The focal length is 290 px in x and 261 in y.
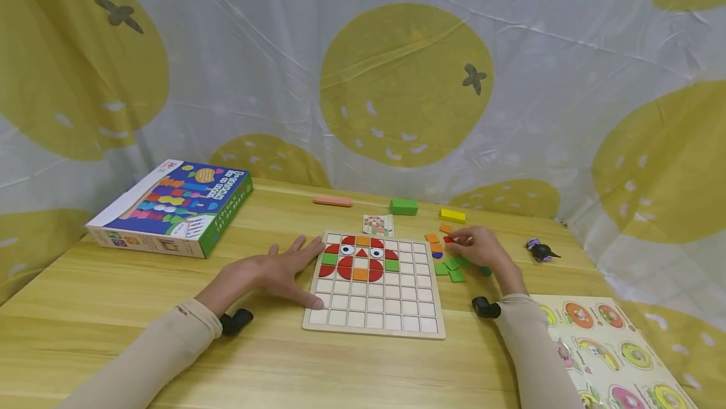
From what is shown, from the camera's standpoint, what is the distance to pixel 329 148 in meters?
0.648

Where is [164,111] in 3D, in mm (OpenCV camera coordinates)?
(-399, -207, 607)

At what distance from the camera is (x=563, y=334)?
1.558 ft

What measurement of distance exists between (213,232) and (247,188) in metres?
0.156

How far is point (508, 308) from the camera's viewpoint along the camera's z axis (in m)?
0.422

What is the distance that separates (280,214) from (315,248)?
13.0 centimetres

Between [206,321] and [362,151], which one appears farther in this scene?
[362,151]

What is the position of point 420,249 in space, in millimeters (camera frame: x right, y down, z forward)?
(118, 102, 591)

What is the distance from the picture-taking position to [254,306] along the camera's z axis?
0.455m

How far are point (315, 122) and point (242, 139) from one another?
17.2cm

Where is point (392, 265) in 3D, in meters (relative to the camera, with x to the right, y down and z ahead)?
(0.057, 0.127, 0.545)

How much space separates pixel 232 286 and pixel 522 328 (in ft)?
1.309

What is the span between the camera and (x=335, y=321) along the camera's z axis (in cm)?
45.3

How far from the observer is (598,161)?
0.605 m

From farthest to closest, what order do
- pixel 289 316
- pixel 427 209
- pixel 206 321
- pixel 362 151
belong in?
pixel 427 209
pixel 362 151
pixel 289 316
pixel 206 321

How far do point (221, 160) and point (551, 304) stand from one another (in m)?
0.766

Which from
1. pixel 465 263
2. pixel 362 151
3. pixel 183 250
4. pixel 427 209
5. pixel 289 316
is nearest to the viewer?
pixel 289 316

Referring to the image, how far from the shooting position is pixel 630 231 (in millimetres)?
567

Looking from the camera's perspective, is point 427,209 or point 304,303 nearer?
point 304,303

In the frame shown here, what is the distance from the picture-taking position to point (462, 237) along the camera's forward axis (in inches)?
24.49

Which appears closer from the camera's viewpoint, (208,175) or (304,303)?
(304,303)

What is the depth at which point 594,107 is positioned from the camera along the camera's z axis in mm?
525

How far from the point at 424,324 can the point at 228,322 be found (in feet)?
0.962
